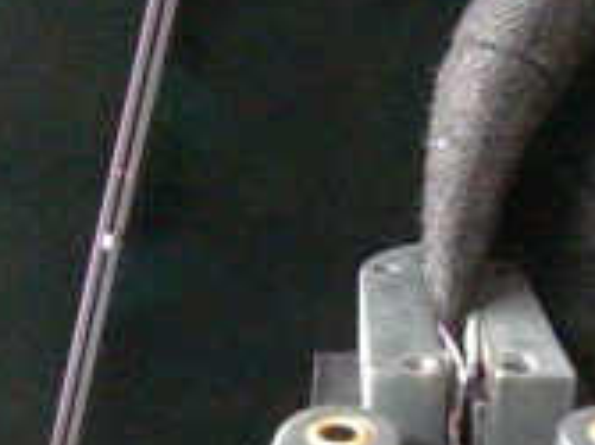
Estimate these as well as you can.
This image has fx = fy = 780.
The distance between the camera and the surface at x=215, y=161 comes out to 1.20 meters.
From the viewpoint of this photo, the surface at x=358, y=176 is 1.23 meters away.
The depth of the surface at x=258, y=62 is 1.18 meters.
